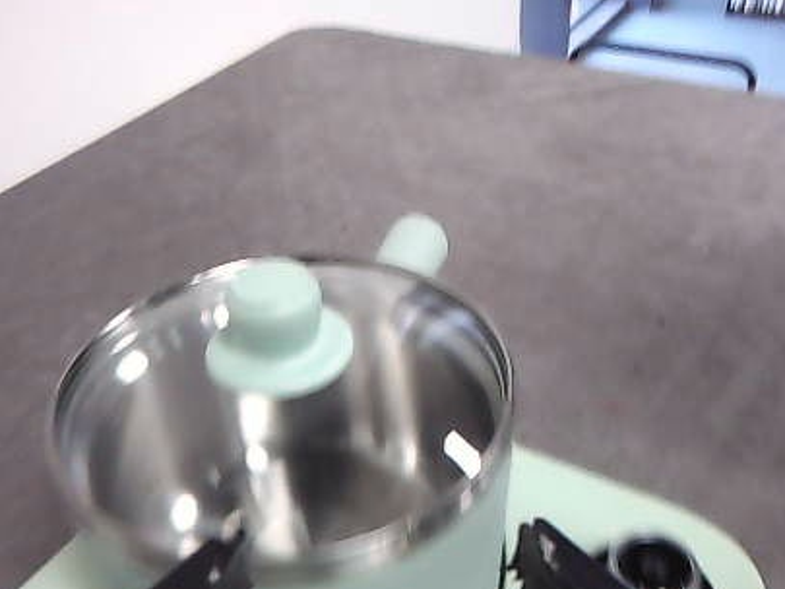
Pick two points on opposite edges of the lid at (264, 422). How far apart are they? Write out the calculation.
Real size ≈ 15.1 cm
Endpoints: (59, 475), (506, 360)
Apparent size = √((506 - 59)² + (475 - 360)²) = 462 px
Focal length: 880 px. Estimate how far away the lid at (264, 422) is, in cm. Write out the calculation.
Depth = focal length × real size / apparent size = 880 × 15.1 / 462 = 28.8 cm
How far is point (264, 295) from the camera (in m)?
0.275
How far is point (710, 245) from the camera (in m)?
0.627
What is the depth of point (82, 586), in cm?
34.6
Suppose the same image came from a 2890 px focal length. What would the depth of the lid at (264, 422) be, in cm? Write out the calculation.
Depth = focal length × real size / apparent size = 2890 × 15.1 / 462 = 94.5 cm
